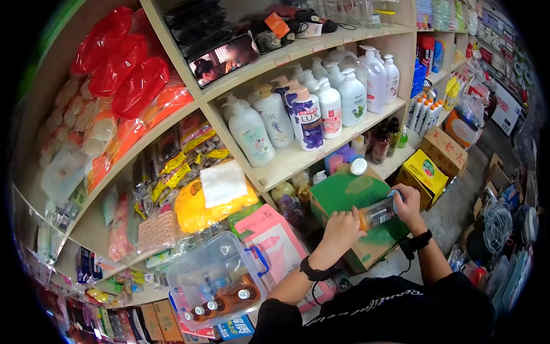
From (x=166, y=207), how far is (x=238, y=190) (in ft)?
1.329

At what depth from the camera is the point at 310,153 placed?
0.628 metres

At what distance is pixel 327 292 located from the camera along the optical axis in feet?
1.340

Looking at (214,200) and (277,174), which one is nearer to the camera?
(214,200)

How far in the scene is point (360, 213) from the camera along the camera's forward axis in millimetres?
414

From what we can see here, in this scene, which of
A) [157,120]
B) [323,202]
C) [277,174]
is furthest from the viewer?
[277,174]

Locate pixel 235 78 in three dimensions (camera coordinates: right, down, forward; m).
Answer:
(-0.081, -0.188, 0.321)

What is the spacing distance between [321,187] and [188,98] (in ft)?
1.468

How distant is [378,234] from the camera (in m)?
0.435

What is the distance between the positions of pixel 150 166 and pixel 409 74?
1218 mm

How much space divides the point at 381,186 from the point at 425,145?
658 mm

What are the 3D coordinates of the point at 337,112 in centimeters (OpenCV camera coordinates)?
(20.8, -20.0, 55.3)

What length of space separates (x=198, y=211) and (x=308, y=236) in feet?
1.584

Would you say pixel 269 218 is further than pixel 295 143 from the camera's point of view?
No

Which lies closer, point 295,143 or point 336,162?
point 295,143

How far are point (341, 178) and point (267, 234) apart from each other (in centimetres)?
30.3

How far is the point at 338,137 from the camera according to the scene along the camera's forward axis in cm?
63.0

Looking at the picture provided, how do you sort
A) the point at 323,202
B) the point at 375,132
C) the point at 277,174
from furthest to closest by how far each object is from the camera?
the point at 375,132
the point at 277,174
the point at 323,202

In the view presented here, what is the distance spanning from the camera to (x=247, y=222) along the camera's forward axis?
56.0 centimetres

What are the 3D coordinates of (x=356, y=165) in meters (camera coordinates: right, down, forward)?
(0.260, -0.021, 0.531)

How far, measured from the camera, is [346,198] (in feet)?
1.679

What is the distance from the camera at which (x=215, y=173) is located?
56.6 cm

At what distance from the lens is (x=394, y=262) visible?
1.139m
